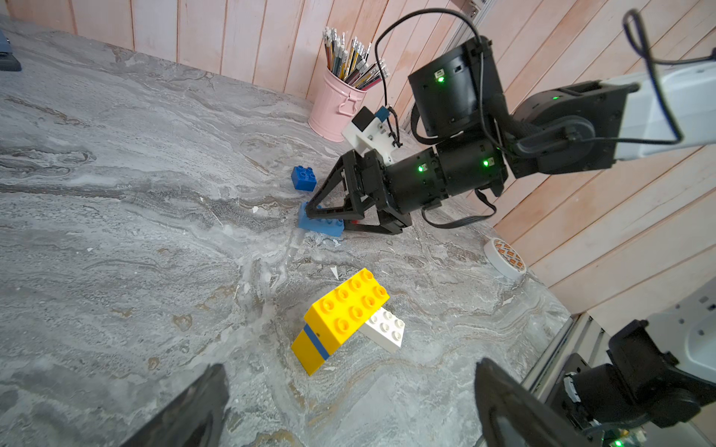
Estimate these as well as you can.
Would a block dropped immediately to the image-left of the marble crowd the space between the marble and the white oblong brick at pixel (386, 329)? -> no
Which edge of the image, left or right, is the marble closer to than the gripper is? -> left
